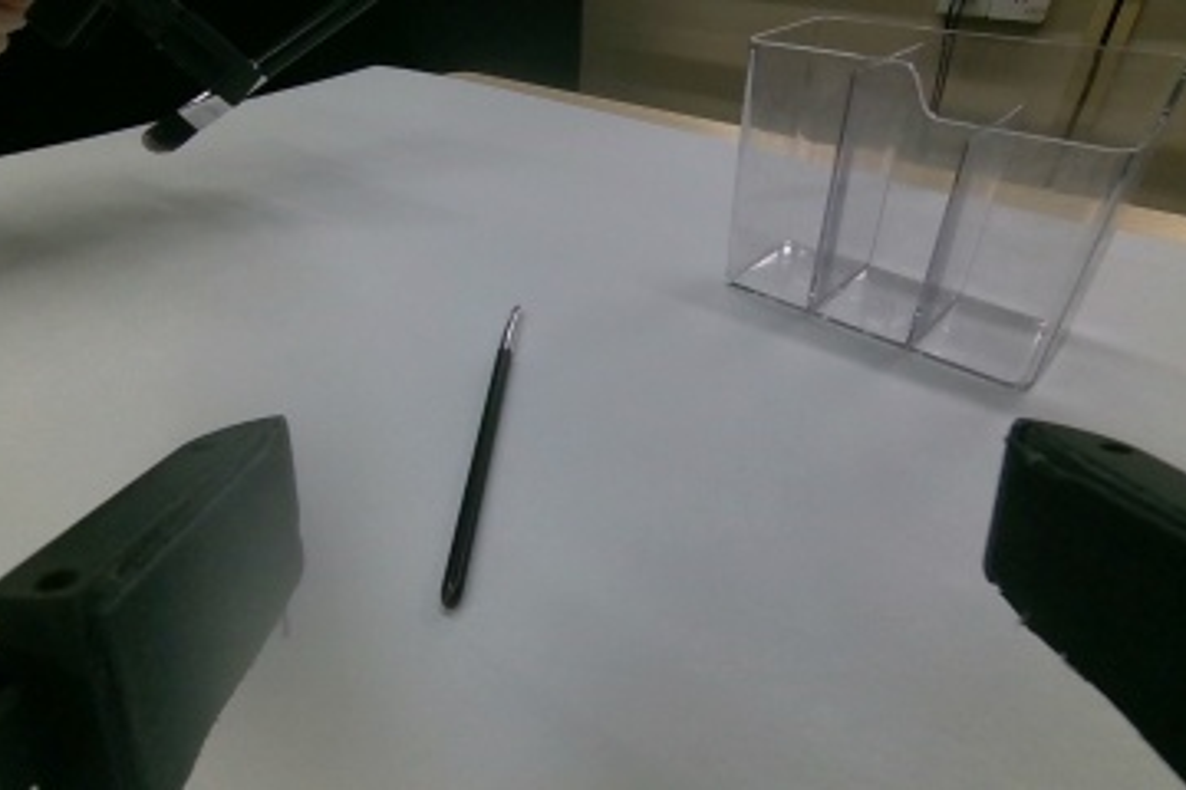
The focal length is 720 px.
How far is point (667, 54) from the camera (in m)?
1.594
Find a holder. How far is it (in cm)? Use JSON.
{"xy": [947, 146], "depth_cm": 22.8}
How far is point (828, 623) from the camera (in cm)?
17.8
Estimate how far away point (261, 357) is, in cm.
28.1
